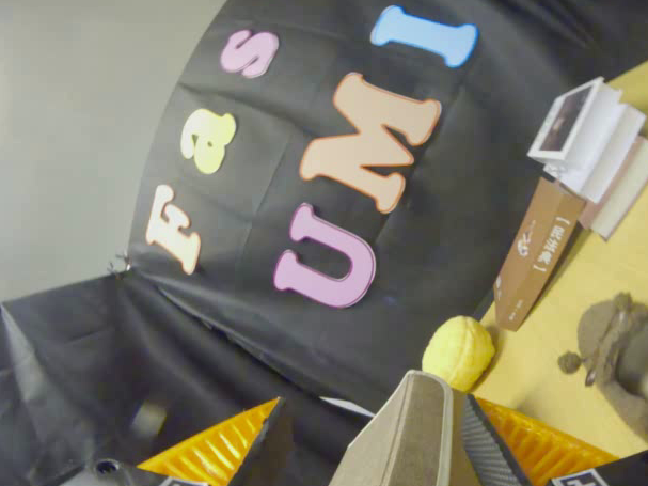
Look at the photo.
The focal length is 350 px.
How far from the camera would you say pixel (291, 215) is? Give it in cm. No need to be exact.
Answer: 113
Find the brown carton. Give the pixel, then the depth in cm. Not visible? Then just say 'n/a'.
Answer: (537, 254), 49 centimetres
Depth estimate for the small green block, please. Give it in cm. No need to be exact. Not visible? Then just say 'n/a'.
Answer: n/a
